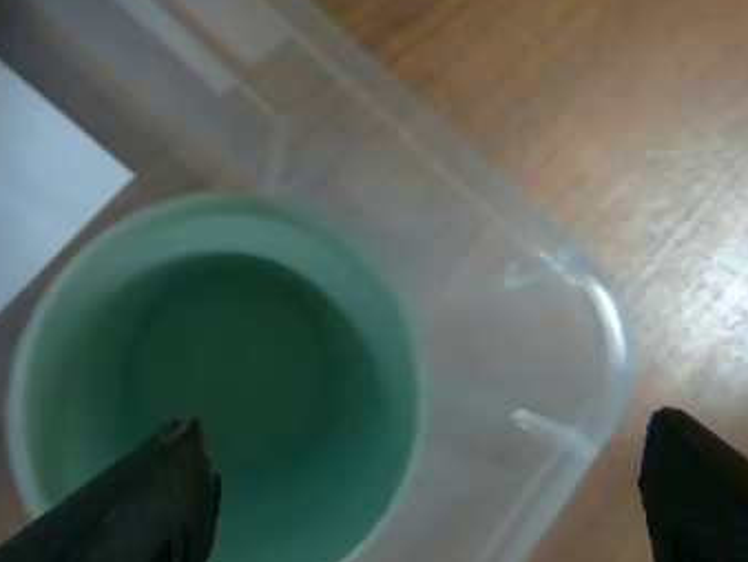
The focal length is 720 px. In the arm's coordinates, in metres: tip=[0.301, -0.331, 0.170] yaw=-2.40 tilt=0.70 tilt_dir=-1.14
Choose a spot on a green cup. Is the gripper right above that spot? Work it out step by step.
Green cup: pixel (284, 379)
Spot straight below the gripper: (317, 388)
Error right in the picture ≈ -0.011 m
Error up in the picture ≈ 0.003 m
Picture right, in the arm's axes = (cos(yaw), sin(yaw)) = (cos(-2.40), sin(-2.40)) = (-0.737, -0.675)
Picture up, in the arm's axes = (-sin(yaw), cos(yaw)) = (0.675, -0.737)
Move = error right × picture right + error up × picture up = -0.011 × (-0.737, -0.675) + 0.003 × (0.675, -0.737) = (0.010, 0.005) m
Goal = tip + move = (0.301, -0.331) + (0.010, 0.005) = (0.311, -0.326) m
Distance to move = √(0.010² + 0.005²) = 0.011 m
Lined up (within 0.02 m)? 0.011 < 0.02, so yes
